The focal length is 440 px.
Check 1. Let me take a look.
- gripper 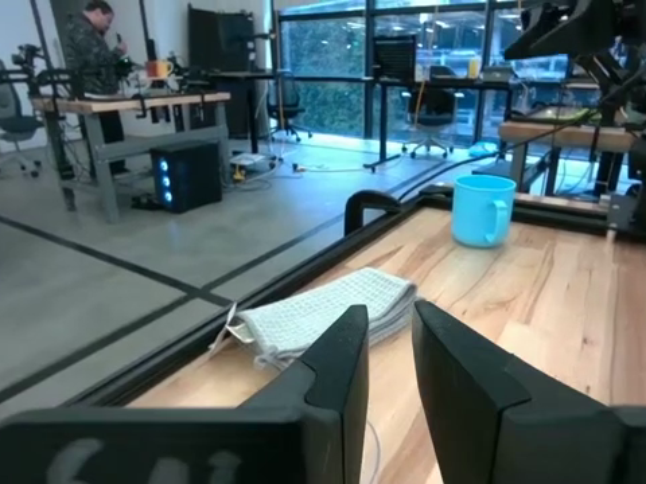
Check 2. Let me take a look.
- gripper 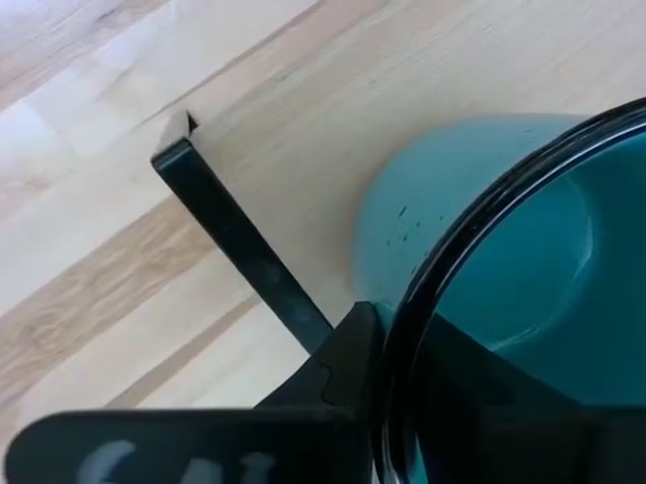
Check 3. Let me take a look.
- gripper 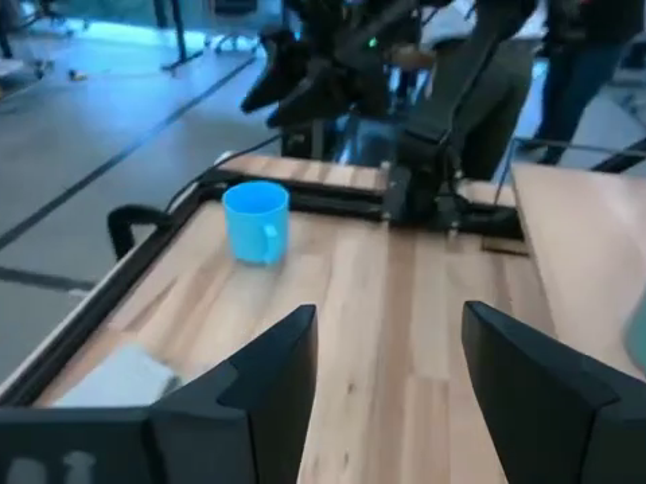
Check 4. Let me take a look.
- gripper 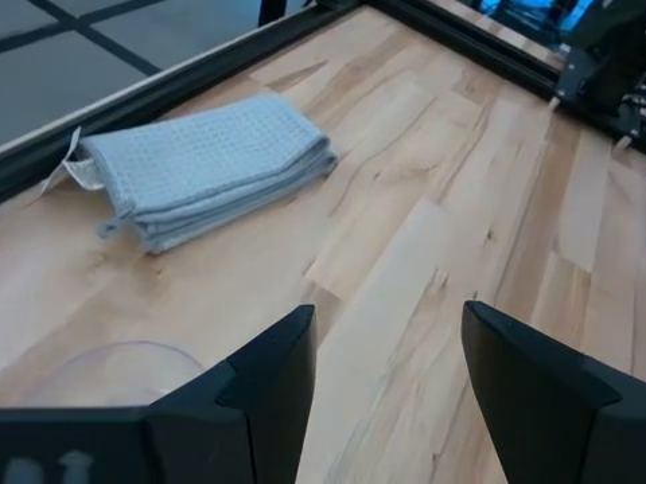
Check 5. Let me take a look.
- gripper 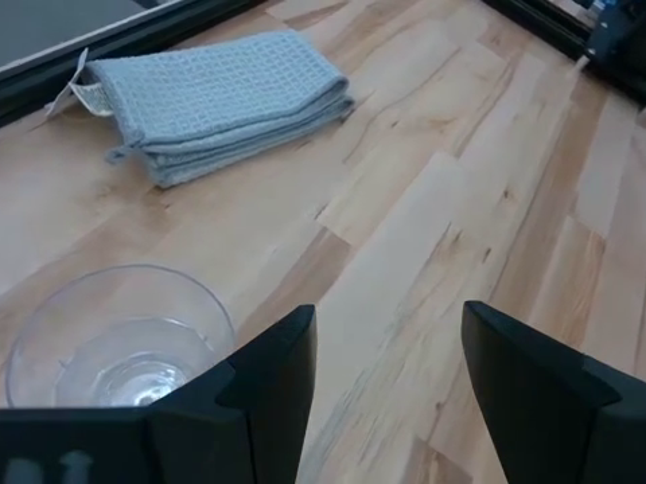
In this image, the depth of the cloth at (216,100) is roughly 0.33 meters.
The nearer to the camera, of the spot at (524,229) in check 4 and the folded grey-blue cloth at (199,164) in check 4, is the folded grey-blue cloth at (199,164) in check 4.
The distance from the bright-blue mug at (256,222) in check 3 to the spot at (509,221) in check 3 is 0.40 meters.
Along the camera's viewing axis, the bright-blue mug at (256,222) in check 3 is 0.56 meters out.
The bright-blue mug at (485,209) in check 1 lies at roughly 0.59 meters from the camera.
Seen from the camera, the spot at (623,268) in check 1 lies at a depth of 0.55 meters.
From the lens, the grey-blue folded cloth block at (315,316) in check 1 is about 0.42 meters away.
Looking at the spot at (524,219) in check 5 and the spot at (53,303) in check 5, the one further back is the spot at (524,219) in check 5.
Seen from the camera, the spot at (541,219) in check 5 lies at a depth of 0.38 meters.
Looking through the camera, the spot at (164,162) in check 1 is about 3.40 meters away.
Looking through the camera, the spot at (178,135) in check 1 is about 3.62 meters away.
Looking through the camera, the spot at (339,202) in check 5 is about 0.33 meters away.
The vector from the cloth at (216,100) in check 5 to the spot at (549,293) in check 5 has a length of 0.30 meters.
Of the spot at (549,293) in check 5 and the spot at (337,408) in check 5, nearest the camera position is the spot at (337,408) in check 5.
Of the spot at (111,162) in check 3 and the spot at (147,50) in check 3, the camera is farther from the spot at (147,50) in check 3.
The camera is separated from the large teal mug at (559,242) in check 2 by 0.16 meters.
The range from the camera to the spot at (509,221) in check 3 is 0.67 meters.
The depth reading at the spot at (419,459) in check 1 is 0.29 meters.
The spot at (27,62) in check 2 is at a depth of 0.24 meters.
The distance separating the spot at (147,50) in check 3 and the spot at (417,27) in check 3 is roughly 5.25 meters.
